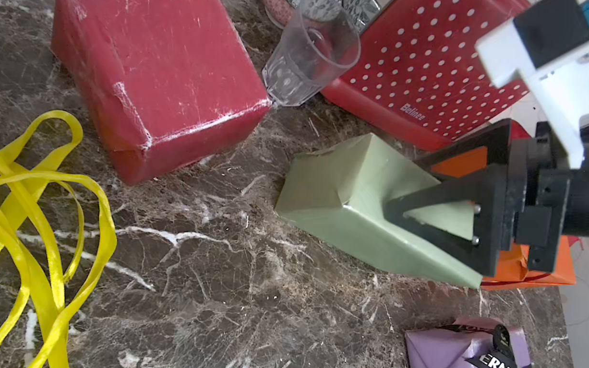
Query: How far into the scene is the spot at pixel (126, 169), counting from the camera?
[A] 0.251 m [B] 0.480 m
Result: A
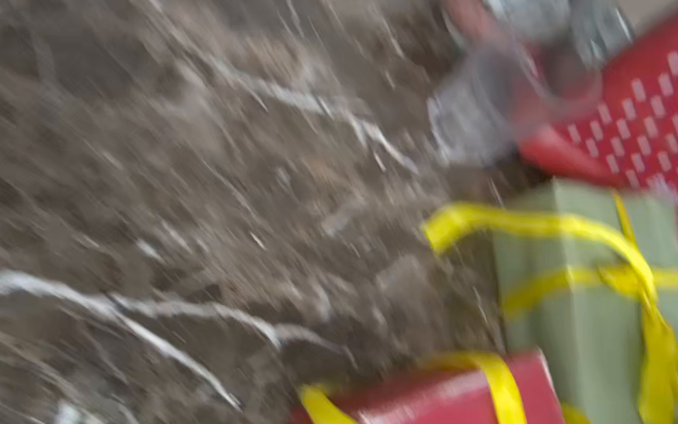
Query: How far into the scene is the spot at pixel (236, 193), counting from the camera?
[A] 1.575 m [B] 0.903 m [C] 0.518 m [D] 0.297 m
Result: D
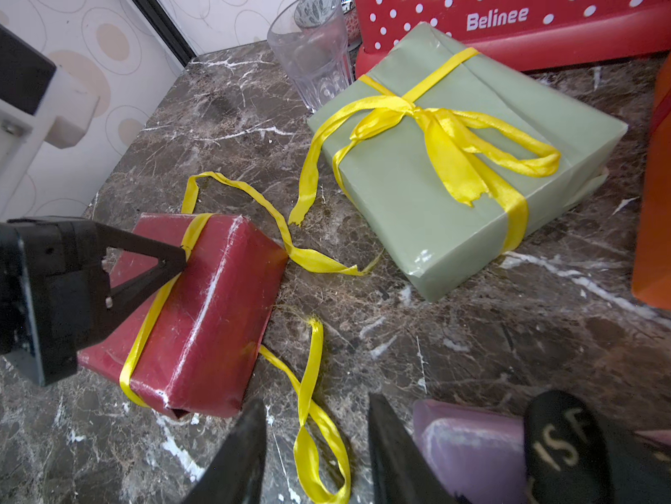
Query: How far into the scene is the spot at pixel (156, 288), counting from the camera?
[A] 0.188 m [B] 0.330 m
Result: A
